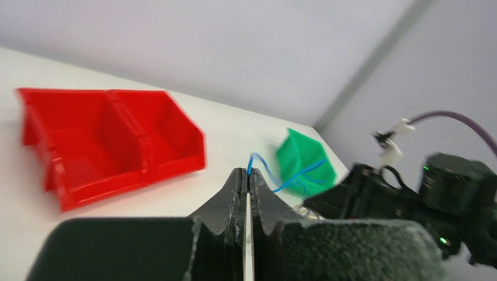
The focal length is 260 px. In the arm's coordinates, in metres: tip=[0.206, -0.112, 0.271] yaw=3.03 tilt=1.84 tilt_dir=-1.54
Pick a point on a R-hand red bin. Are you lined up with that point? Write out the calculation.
R-hand red bin: at (114, 139)
Going straight down, the gripper lands: below the image
Error right in the image ≈ -0.143 m
Error up in the image ≈ 0.245 m
Image right, in the arm's axes = (cos(yaw), sin(yaw)) = (cos(3.03), sin(3.03)) = (-0.994, 0.111)
Image up, in the arm's axes = (-sin(yaw), cos(yaw)) = (-0.111, -0.994)
Move = error right × image right + error up × image up = -0.143 × (-0.994, 0.111) + 0.245 × (-0.111, -0.994) = (0.115, -0.259) m
Target = tip + move = (0.206, -0.112) + (0.115, -0.259) = (0.321, -0.371) m
Length of the move = √(0.115² + (-0.259)²) = 0.283 m
Lined up (within 0.02 m)? 0.283 ≥ 0.02, so no
